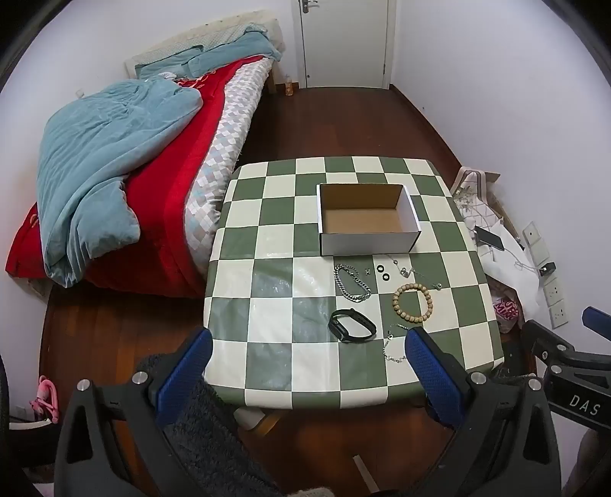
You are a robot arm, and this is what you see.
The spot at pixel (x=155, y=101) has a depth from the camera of 601 millimetres.
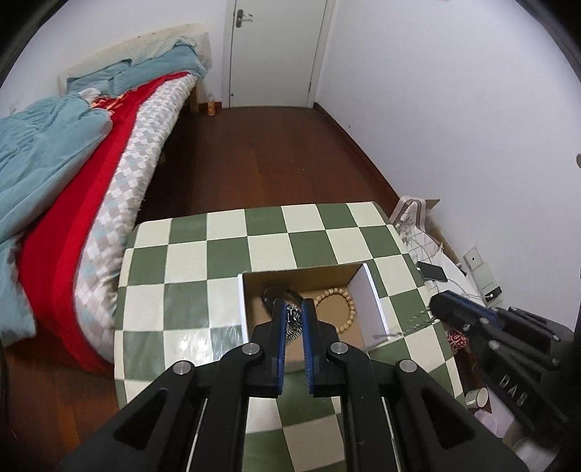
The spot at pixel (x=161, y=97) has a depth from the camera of 779 millimetres.
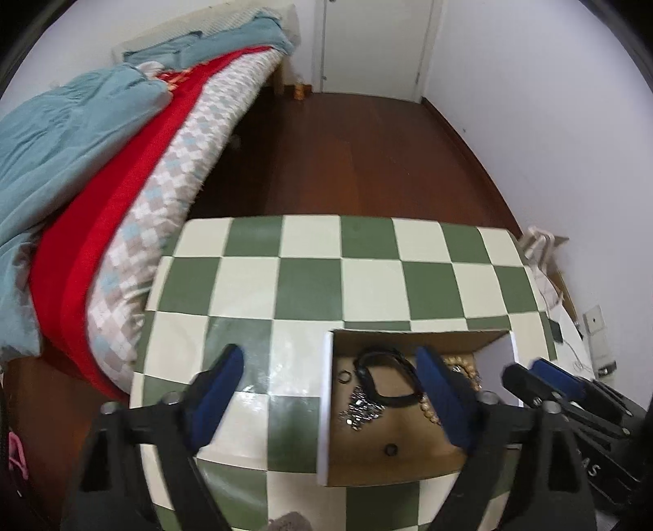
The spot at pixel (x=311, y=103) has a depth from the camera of 1505 millimetres.
